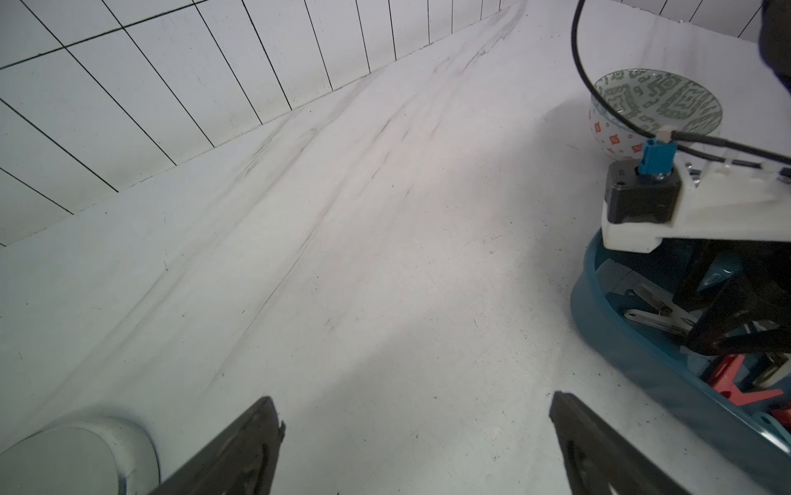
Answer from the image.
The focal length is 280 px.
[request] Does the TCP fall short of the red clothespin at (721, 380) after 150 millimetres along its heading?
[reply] No.
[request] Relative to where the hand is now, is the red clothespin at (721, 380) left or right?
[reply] right
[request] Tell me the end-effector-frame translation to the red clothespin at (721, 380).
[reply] 214 millimetres to the right, 73 millimetres down, 68 millimetres forward.
